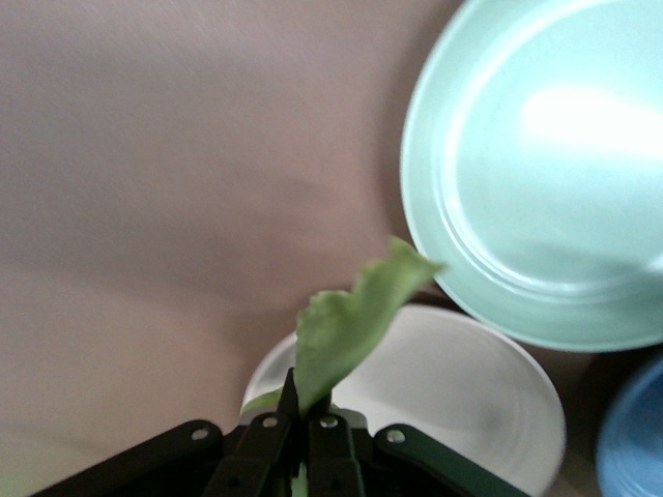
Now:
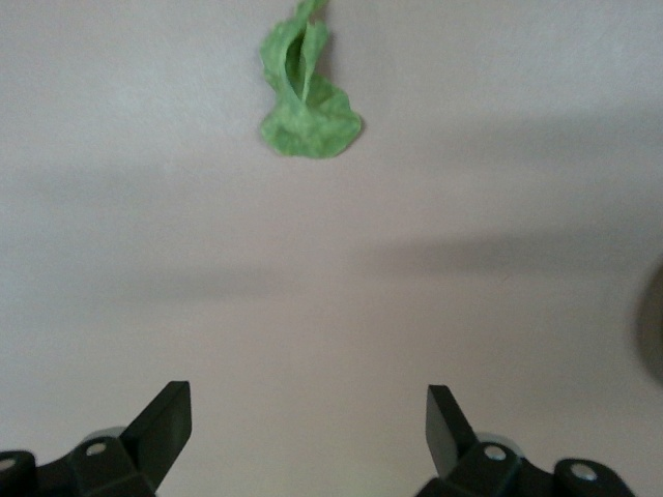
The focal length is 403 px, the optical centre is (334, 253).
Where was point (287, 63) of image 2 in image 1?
out of view
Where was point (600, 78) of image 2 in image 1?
[207, 32]
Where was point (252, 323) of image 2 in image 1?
out of view
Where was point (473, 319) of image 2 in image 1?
[42, 314]
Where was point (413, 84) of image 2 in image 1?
out of view
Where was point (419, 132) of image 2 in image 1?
out of view
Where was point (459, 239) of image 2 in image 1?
[18, 200]
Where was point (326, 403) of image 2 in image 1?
out of view
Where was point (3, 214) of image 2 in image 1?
out of view
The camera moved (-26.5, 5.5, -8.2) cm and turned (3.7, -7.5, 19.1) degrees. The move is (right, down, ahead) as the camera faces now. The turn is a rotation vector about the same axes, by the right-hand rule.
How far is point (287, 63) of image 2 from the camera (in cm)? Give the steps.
Match in image 1: out of view, so can't triangulate
Depth ≈ 28.7 cm
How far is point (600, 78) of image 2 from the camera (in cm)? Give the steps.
Match in image 1: (207, 32)
Lens distortion: small
Corrected for the turn = (207, 32) rotated by (-3.7, 7.5, -19.1) degrees = (209, 113)
Parallax in x = 209 − 600 = -391 px
Pixels from centre = 209 − 334 = -125 px
Depth = (focal length × move right − pixels from centre × move ahead) ÷ parallax = (403 × (-26.5) − (-125) × (-8.2)) ÷ (-391) = (-10679.5 − 1025) ÷ (-391) = -11704.5 ÷ (-391) = 29.9 cm
